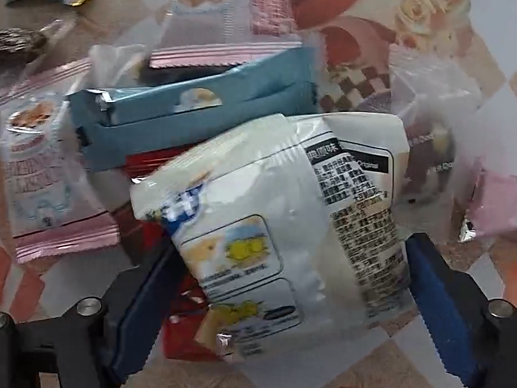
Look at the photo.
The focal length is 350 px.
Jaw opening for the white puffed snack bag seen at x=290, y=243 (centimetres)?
5.5cm
